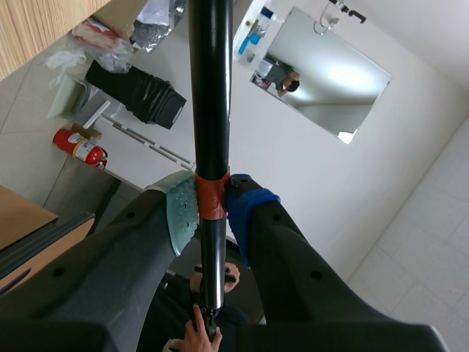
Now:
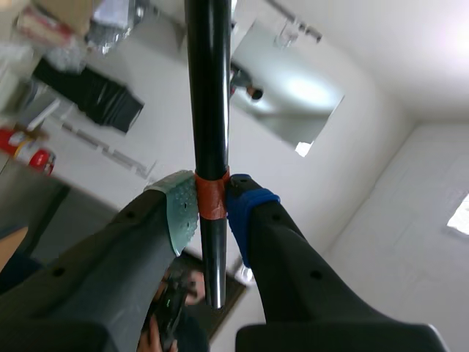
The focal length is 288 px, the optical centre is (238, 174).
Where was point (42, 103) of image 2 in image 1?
[95, 105]
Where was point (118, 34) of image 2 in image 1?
[160, 35]
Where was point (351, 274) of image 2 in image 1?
[401, 267]
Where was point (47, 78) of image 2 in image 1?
[98, 82]
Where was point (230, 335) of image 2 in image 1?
hidden
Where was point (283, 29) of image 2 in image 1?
[323, 14]
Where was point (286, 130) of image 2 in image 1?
[328, 119]
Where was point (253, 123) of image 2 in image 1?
[293, 113]
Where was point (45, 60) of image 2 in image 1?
[95, 64]
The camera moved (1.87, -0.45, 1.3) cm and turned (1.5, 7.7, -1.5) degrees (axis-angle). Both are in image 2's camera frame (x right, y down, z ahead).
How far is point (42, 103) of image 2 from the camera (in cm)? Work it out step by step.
Match in image 1: (95, 105)
Lens distortion: small
Corrected for the turn = (95, 105) rotated by (-1.5, -7.7, 1.5) degrees = (46, 103)
Parallax in x = 46 − 42 = 4 px, too small to triangulate
Depth ≈ 167.1 cm
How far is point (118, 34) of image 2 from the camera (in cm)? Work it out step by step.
Match in image 1: (160, 35)
Lens distortion: small
Corrected for the turn = (160, 35) rotated by (-1.5, -7.7, 1.5) degrees = (122, 35)
Parallax in x = 122 − 118 = 4 px, too small to triangulate
Depth ≈ 167.0 cm
